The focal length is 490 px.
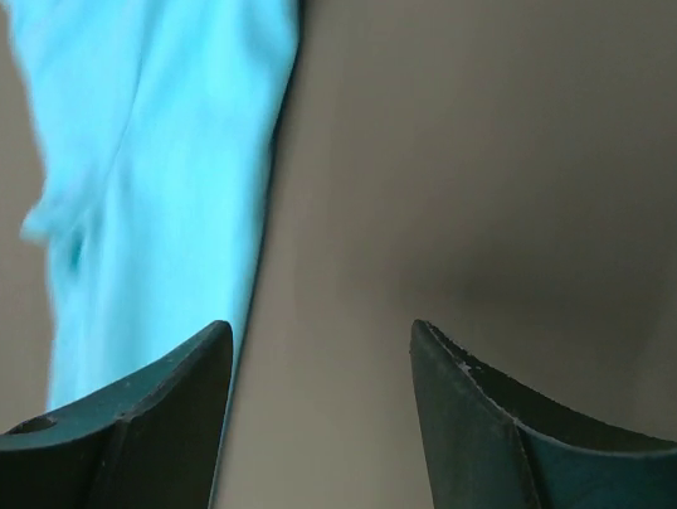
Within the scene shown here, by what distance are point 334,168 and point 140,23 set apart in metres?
0.112

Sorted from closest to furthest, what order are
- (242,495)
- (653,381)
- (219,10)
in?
(653,381) < (219,10) < (242,495)

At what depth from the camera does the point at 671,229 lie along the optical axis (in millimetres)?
122

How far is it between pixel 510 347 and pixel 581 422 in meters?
0.071

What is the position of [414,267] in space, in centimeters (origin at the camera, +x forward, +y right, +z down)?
(16.4, 2.5, 0.4)

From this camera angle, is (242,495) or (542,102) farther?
(242,495)

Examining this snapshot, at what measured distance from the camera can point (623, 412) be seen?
0.130 metres

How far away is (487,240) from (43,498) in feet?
0.421

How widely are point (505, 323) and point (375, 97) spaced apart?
0.086 meters

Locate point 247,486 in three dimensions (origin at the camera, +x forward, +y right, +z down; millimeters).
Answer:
(218, -41, 104)

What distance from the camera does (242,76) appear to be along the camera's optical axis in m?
0.189

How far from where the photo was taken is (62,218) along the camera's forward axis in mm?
258

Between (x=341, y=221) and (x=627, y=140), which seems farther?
(x=341, y=221)

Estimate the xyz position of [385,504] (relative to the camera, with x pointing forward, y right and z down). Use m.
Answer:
(0.176, 0.017, 0.090)

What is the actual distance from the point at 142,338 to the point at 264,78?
0.461 ft

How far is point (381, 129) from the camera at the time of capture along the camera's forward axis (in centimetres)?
16.8

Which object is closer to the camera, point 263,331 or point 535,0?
point 535,0

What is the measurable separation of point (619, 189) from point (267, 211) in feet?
0.411

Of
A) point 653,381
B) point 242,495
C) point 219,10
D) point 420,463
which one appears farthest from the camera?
point 242,495

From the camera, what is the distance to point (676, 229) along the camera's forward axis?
0.399 feet

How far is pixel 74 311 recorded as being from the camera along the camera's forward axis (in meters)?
0.268

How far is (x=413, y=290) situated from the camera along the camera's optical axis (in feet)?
0.541

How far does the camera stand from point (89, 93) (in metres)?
0.250
